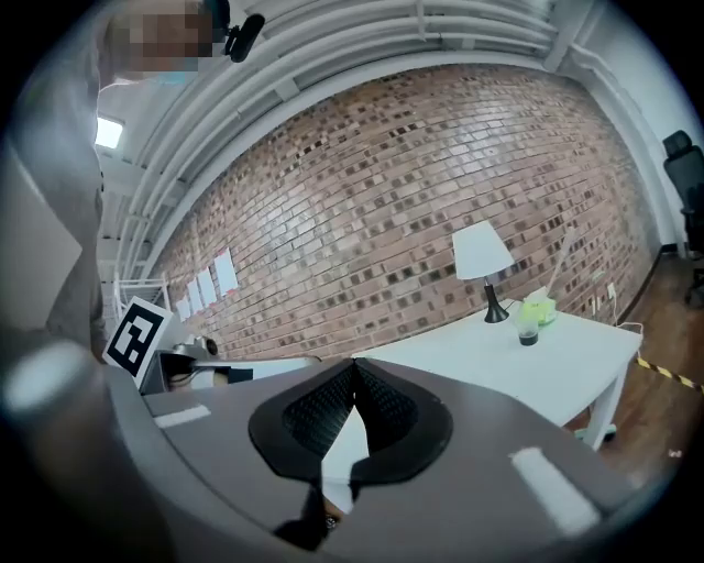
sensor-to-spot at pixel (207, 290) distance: 107.0 centimeters
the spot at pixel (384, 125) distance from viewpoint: 73.5 centimeters
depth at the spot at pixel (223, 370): 9.3 centimeters
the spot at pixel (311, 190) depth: 83.6 centimeters
